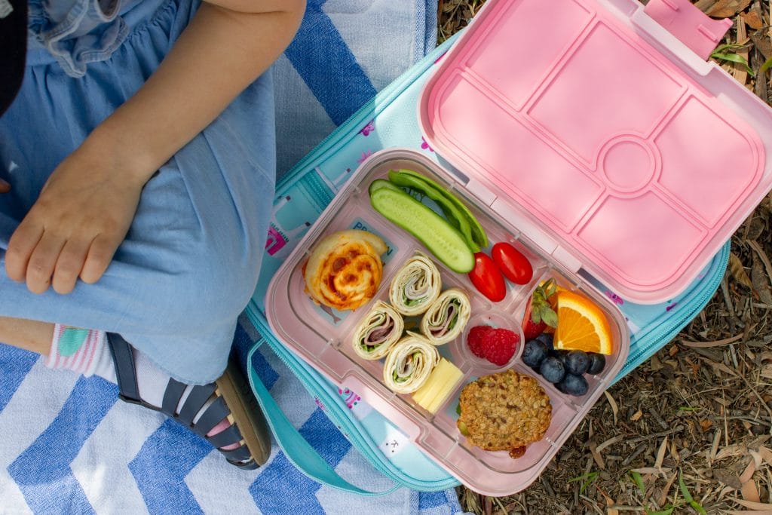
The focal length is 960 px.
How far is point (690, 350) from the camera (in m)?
0.751
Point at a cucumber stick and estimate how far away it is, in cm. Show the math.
Location: (424, 226)
Opposite edges: (371, 185), (473, 265)
Size in pixels = √((473 − 371)² + (265 − 185)²) = 130 px
Physical size ≈ 9.1 cm
Distance = focal length × physical size ÷ size in pixels = 960 × 9.1 ÷ 130 = 67.2 cm
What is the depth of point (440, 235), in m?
0.667
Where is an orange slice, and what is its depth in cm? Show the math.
Location: (581, 325)
Opposite edges: (557, 293), (605, 354)
Size in pixels = √((605 − 557)² + (354 − 293)²) = 78 px
Physical size ≈ 5.3 cm
Distance = focal length × physical size ÷ size in pixels = 960 × 5.3 ÷ 78 = 65.2 cm
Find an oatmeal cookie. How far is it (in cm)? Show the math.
Location: (504, 412)
Opposite edges: (461, 415), (551, 409)
Size in pixels = √((551 − 461)² + (415 − 409)²) = 90 px
Physical size ≈ 6.2 cm
Distance = focal length × physical size ÷ size in pixels = 960 × 6.2 ÷ 90 = 66.1 cm
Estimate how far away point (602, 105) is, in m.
0.659
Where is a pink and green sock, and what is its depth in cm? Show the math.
Location: (102, 365)
Opposite edges: (53, 335), (237, 444)
Size in pixels = √((237 − 53)² + (444 − 335)²) = 214 px
Physical size ≈ 15.7 cm
Distance = focal length × physical size ÷ size in pixels = 960 × 15.7 ÷ 214 = 70.4 cm
